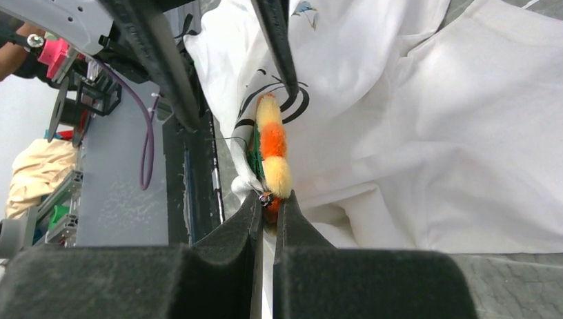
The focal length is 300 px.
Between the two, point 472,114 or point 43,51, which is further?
point 43,51

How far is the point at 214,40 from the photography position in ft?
1.642

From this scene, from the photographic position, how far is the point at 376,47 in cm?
26.9

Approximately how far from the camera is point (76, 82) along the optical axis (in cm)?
78.5

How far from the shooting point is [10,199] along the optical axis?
0.943 metres

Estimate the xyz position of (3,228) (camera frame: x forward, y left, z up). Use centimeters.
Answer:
(83.0, 76.6, -19.1)

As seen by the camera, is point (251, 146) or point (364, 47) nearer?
point (251, 146)

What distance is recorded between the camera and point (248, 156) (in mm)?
144

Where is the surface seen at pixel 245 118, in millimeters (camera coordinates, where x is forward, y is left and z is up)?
(158, 19, 22)

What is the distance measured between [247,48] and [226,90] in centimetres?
6.8

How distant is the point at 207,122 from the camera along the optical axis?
1.508 ft

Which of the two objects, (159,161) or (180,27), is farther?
(180,27)

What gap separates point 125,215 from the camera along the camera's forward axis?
55.6cm

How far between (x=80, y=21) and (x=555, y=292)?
532mm

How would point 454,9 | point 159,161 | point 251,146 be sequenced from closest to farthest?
point 251,146 → point 454,9 → point 159,161

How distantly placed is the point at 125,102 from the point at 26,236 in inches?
20.02

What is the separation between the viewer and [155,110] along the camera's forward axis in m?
0.582

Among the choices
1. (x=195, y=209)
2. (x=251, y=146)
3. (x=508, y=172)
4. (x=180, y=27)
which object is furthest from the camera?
(x=180, y=27)

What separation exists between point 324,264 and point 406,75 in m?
0.270

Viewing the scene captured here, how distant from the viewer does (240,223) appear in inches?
3.80

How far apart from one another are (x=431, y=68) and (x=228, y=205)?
0.894ft

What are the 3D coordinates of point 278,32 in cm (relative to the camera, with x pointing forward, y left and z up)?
(11.6, 0.1, 5.0)

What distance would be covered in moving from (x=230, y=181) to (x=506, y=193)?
292 millimetres
